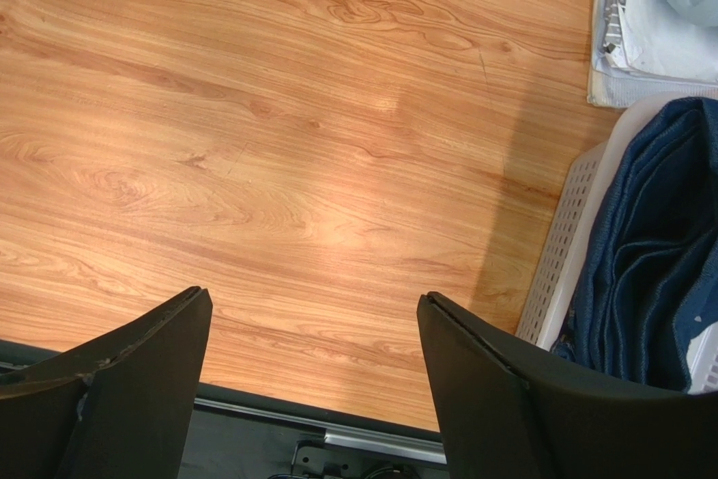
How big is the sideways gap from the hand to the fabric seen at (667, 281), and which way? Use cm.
Roughly 21.0cm right for the fabric seen at (667, 281).
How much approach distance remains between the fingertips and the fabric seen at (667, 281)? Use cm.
Roughly 6.6cm.
